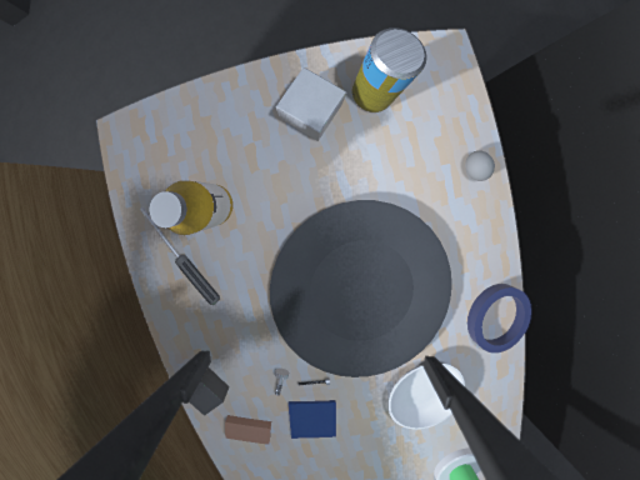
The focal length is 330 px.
(1) Which way must you shift to be aligned with the spot at (x=363, y=313): left or right? Reply in plain English.
Solution: Easy: right.
(2) Which way must you shift to be aligned with the bottle: left or right? Reply in plain English.
Solution: Easy: left.
(3) Which way must you shift to be aligned with the bolt at (x=280, y=381): left or right? Reply in plain English.
Solution: Easy: left.
(4) Which way must you shift to be aligned with the cube at (x=209, y=393): left or right? Reply in plain English.
Solution: Easy: left.
(5) Which way must you shift to be aligned with the plate at (x=360, y=288): left or right? Reply in plain English.
Solution: Easy: right.
(6) Which way must you shift to be aligned with the screwdriver: left or right? Reply in plain English.
Solution: Easy: left.
(7) remaining fingertip advance to the bolt at (x=319, y=381), in centimetres? Reply in plain English.
Solution: 26 centimetres in the pointing direction.
(8) For alignment with the block at (x=310, y=104), what lateral step should the arm take, in centimetres? Reply in plain English.
Solution: That's 1 centimetre to the left.
